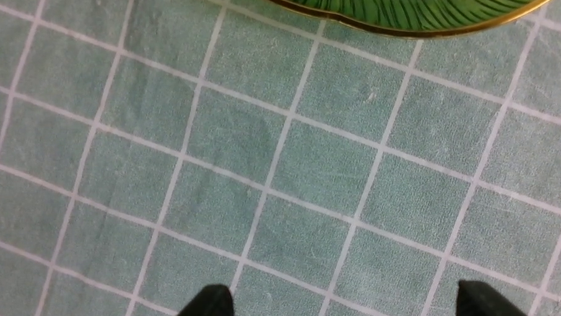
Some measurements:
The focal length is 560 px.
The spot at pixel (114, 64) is 0.0 centimetres above the table.
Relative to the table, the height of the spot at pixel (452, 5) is 1.9 centimetres.
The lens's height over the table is 28.6 centimetres.
